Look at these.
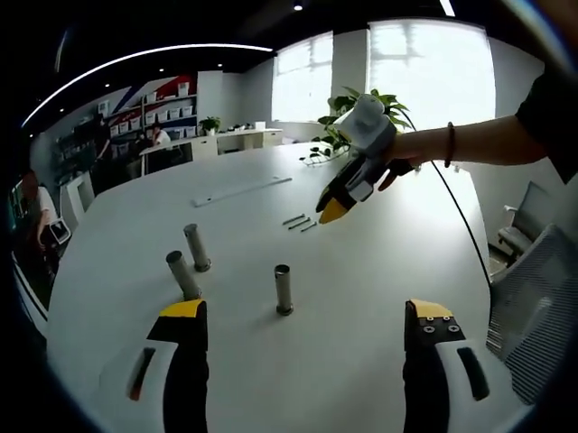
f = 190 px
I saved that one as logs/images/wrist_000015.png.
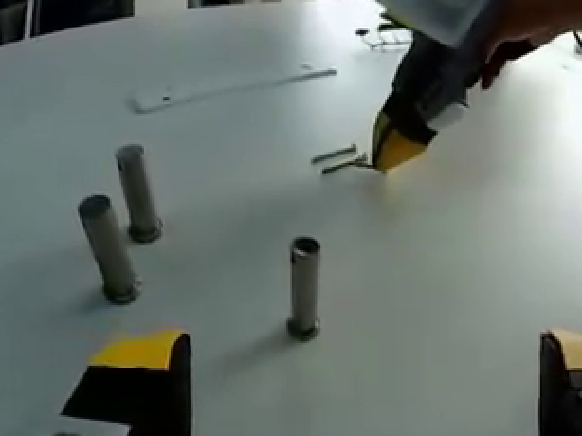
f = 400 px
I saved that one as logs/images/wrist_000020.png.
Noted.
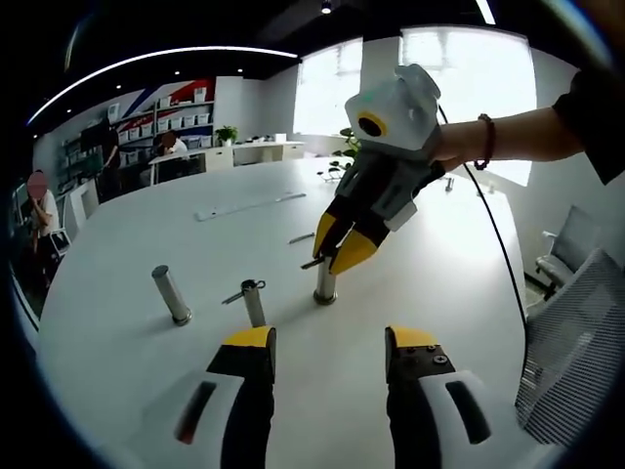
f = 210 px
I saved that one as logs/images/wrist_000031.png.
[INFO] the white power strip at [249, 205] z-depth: 18.5 inches.
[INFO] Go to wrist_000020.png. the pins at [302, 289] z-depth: 7.6 inches.
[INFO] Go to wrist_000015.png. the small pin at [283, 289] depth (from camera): 6.6 inches.
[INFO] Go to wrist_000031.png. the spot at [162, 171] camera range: 112.1 inches.
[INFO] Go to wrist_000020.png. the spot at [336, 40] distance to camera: 28.4 inches.
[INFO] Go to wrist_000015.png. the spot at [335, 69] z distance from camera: 91.9 inches.
